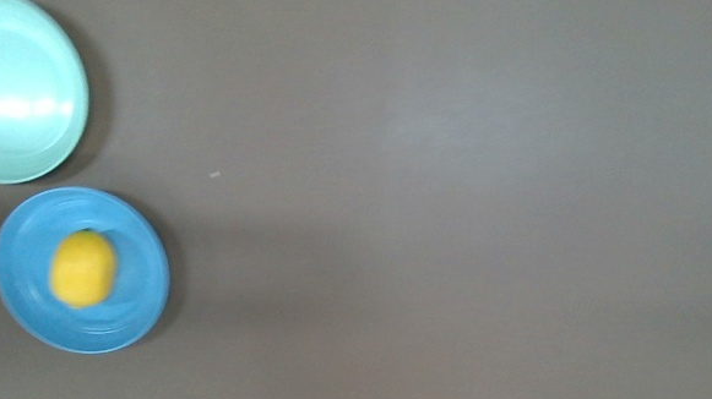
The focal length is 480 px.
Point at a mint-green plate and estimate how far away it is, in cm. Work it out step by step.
Location: (28, 83)
Edges: (29, 1), (29, 179)
Size in pixels = 179 - 1 = 178 px
True size ≈ 18.1 cm
Depth = focal length * true size / size in pixels = 480 * 18.1 / 178 = 48.8 cm
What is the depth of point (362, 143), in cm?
53.9
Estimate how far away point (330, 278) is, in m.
0.572
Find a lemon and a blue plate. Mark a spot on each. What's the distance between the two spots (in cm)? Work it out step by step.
Lemon: pixel (83, 264), depth ≈ 50.7 cm
Blue plate: pixel (53, 214), depth ≈ 54.6 cm
Gap in the image plane ≈ 8.4 cm
Depth gap = 54.6 - 50.7 = 3.9 cm
Total distance = sqrt(gap in the image plane^2 + depth gap^2) = sqrt(8.4^2 + 3.9^2) = 9.3 cm
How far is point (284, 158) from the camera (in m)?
0.543
